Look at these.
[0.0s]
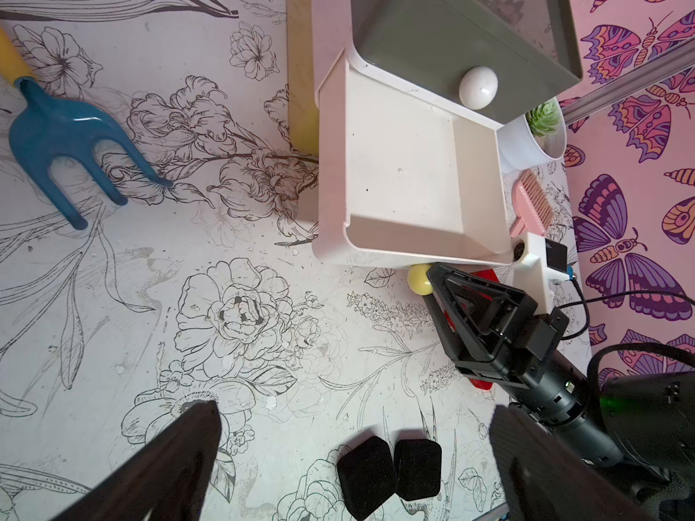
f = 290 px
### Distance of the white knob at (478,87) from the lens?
I'd say 22.0cm.

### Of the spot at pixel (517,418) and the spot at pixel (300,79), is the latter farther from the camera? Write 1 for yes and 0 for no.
1

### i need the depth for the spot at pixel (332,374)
Maybe 32.7cm.

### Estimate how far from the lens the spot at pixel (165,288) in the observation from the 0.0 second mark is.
It's about 26.4cm away.

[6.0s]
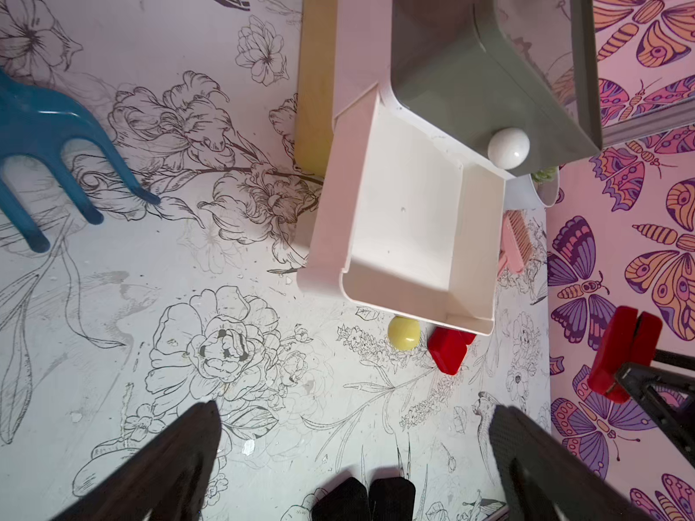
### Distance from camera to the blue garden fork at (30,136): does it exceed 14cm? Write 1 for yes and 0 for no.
1

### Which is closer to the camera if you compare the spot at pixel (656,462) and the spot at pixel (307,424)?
The spot at pixel (307,424) is the nearer one.

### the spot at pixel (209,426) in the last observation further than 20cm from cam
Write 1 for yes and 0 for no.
0

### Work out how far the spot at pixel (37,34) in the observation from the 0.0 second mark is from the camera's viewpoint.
I'd estimate 24.6cm.

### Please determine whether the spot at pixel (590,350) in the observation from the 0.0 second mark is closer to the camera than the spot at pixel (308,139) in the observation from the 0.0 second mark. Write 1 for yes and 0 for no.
0

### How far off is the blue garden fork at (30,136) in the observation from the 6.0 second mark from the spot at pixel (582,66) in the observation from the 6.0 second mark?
They're about 43.6cm apart.

